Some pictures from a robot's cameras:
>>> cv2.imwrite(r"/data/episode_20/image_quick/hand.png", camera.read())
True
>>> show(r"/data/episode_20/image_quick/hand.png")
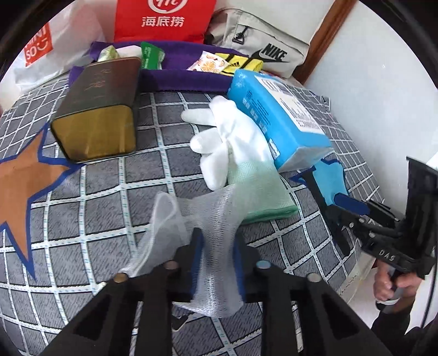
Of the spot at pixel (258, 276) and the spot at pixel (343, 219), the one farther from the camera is the spot at pixel (343, 219).
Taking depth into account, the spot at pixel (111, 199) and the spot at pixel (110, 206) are 0.6 cm apart.
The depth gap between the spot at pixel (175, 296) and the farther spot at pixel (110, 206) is 6.1 cm.
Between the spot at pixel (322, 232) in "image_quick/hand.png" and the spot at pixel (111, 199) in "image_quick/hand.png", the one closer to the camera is the spot at pixel (111, 199) in "image_quick/hand.png".
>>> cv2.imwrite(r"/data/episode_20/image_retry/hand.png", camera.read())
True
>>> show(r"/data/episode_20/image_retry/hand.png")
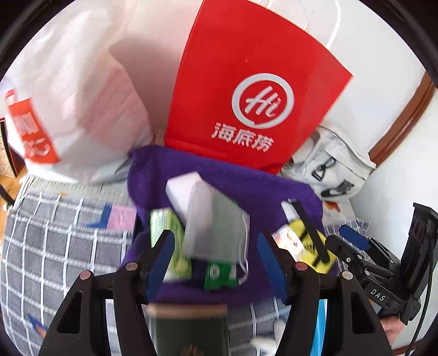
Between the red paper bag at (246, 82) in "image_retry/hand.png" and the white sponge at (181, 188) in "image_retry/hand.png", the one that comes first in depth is the red paper bag.
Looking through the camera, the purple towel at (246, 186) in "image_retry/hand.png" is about 29.9 cm away.
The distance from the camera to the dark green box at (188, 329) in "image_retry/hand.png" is 11.1 cm.
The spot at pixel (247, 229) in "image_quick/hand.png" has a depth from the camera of 14.9 cm.
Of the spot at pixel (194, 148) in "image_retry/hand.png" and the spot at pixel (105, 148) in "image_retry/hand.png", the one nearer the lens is the spot at pixel (105, 148) in "image_retry/hand.png".
